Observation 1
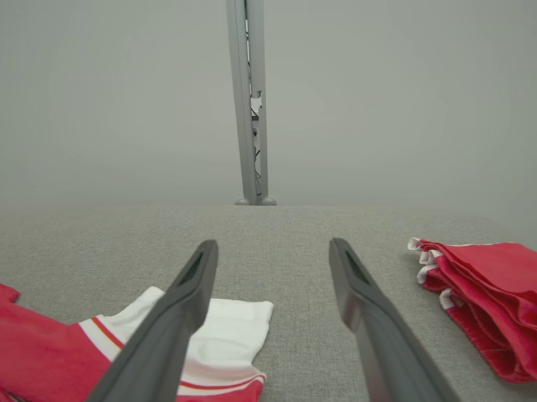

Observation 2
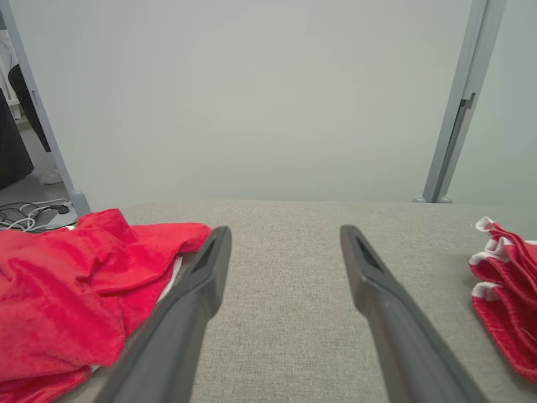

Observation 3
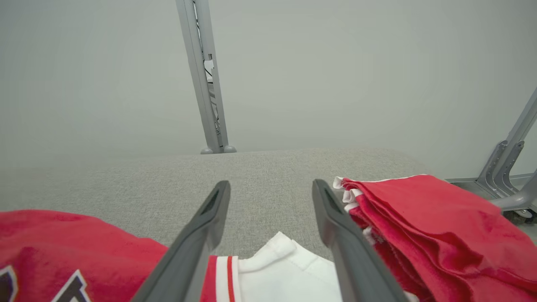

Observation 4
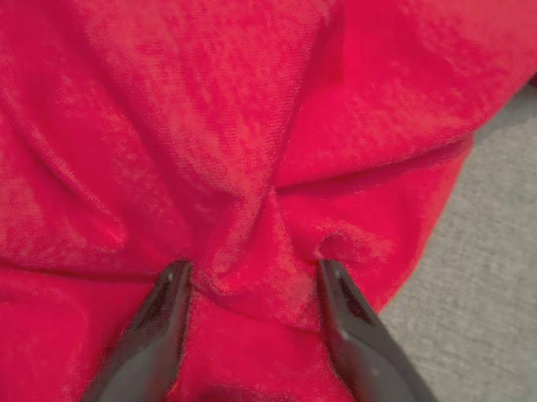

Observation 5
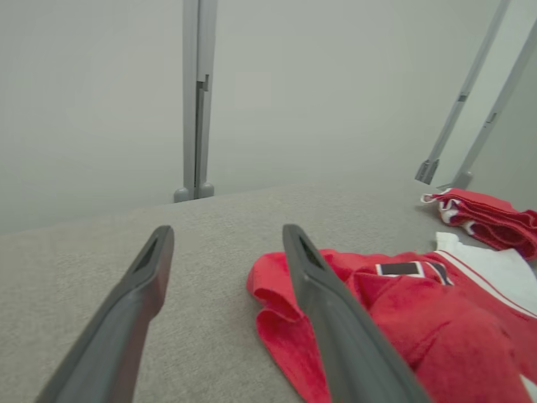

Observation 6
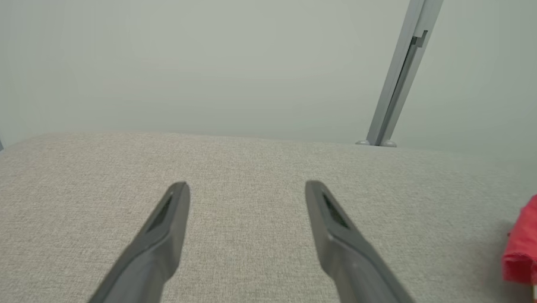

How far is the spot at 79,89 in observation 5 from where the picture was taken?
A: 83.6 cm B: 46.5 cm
B: 46.5 cm

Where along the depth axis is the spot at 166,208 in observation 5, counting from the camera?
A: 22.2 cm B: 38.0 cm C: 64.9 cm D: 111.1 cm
B: 38.0 cm

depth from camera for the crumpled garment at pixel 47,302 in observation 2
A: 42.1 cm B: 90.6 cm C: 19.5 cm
C: 19.5 cm

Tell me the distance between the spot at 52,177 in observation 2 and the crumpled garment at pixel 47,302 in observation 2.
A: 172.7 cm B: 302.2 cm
A: 172.7 cm

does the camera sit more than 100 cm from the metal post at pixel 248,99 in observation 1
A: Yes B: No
B: No

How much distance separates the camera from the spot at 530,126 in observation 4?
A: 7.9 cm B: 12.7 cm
B: 12.7 cm

